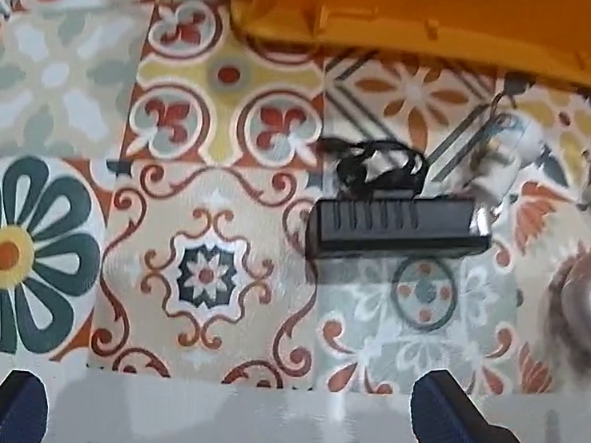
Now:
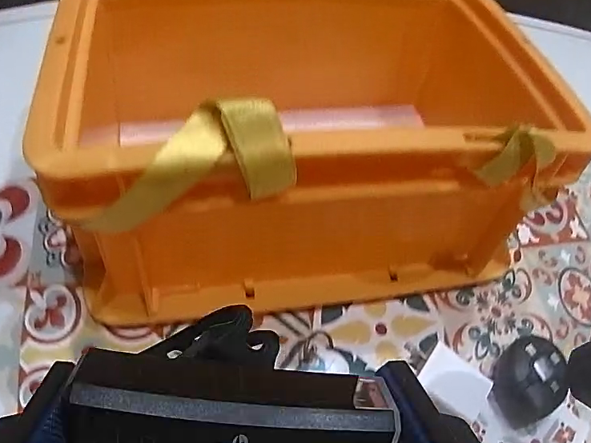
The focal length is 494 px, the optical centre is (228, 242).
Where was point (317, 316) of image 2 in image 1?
[499, 84]
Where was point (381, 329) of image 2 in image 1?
[564, 118]
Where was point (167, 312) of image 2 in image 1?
[336, 34]
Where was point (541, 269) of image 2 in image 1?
out of view
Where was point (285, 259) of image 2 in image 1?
out of view
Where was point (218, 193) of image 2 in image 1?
out of view
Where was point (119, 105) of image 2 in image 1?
out of view
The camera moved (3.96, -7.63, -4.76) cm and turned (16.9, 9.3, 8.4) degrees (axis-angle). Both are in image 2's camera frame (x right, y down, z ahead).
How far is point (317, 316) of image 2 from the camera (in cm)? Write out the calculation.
Same point in image 1: (499, 84)
Lens distortion: too large to triangulate
Depth by eye: about 30.9 cm
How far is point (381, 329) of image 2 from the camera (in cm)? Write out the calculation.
Same point in image 1: (564, 118)
Lens distortion: too large to triangulate
Depth by eye: about 30.4 cm
